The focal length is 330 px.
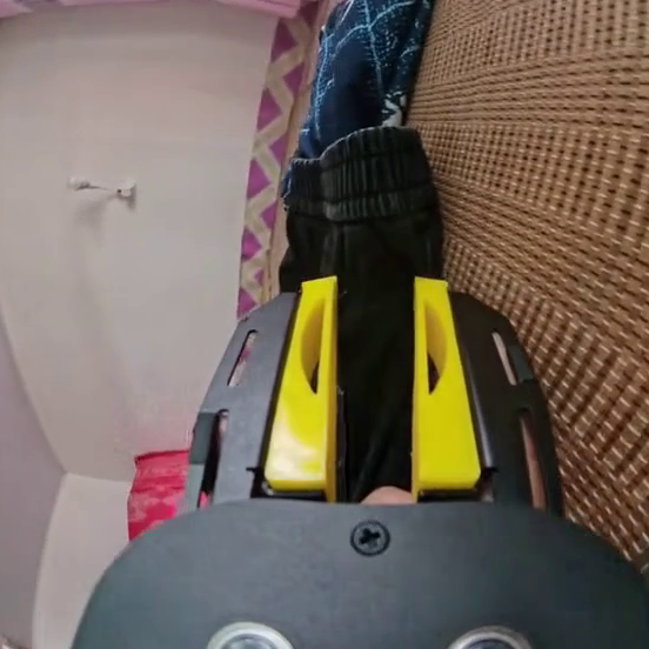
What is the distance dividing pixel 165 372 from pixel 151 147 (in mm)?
1716

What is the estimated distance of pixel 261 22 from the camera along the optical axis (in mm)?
1470

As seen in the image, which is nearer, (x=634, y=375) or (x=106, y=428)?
(x=634, y=375)

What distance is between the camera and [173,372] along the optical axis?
8.802 ft

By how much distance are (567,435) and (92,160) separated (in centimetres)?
252.5

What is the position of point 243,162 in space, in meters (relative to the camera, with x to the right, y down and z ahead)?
(-0.520, -0.963, 1.888)

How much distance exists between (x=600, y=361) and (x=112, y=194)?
2.465 metres

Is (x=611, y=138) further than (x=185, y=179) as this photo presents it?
No

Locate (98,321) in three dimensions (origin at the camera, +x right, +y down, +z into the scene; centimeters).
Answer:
(-174.8, 1.9, 231.4)

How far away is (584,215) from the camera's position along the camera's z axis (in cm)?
12.1

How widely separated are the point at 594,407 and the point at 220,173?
2.176 meters

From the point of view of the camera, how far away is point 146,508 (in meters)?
2.642

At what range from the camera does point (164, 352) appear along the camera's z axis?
2565 mm

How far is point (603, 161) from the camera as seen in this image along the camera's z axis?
0.346 ft

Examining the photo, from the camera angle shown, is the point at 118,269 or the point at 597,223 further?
the point at 118,269

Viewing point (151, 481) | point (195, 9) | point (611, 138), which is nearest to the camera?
point (611, 138)

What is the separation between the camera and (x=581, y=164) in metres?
0.119

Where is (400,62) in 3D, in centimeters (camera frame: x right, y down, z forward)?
(7.3, -28.4, 29.0)

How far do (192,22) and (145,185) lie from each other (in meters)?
1.046

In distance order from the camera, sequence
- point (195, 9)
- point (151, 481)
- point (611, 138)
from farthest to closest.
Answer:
point (151, 481) → point (195, 9) → point (611, 138)

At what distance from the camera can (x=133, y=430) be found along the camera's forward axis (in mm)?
2977

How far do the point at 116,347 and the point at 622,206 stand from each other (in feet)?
9.787

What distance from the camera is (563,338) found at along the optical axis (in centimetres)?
13.8
